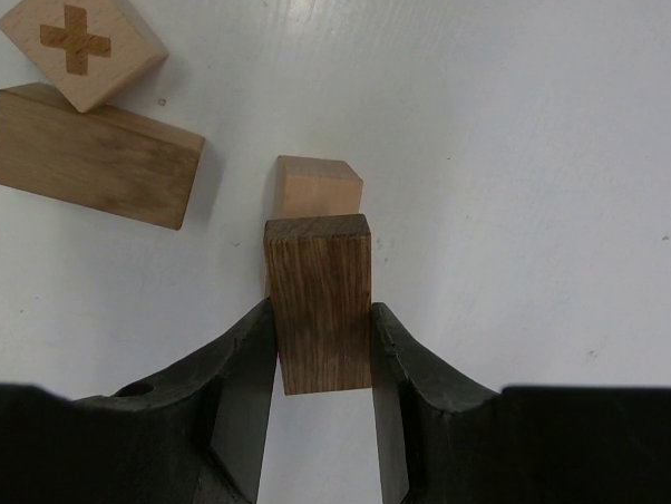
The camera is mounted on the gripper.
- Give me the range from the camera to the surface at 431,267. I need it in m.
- ~0.220 m
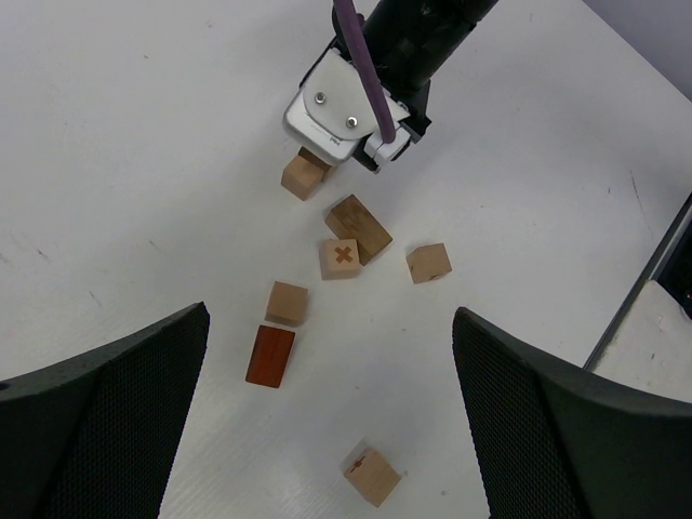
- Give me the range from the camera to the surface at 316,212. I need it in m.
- ~0.424 m
